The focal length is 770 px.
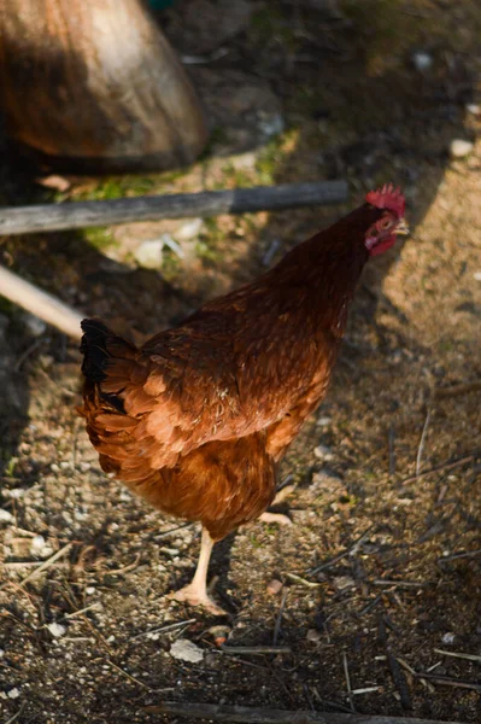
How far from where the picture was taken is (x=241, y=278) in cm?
394

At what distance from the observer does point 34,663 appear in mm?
2580

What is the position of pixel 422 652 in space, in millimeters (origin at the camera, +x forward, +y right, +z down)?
(2719, 641, 1021)

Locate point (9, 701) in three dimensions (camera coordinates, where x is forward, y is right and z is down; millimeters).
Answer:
(2463, -739, 1083)

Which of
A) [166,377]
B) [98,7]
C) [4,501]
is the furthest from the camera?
[98,7]

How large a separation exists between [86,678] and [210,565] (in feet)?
2.14

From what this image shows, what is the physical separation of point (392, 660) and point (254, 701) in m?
0.51

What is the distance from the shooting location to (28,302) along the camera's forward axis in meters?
3.19

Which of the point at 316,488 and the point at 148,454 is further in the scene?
the point at 316,488

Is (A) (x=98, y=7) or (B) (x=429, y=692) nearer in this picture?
(B) (x=429, y=692)

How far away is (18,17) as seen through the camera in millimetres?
3701

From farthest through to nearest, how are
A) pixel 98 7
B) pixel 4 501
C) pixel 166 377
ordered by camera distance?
pixel 98 7, pixel 4 501, pixel 166 377

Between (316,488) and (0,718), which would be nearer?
(0,718)

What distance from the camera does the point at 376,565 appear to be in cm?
302

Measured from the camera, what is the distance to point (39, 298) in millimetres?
3189

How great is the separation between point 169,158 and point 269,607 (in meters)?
2.40

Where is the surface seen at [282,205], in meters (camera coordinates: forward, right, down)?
(3.93, 0.21, -0.80)

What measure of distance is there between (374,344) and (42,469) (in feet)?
5.56

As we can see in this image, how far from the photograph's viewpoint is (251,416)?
2.60 m

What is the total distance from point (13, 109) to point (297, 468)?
2292 mm

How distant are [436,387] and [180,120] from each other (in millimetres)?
1924

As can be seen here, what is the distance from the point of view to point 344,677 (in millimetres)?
2650

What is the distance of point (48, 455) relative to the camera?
323 cm
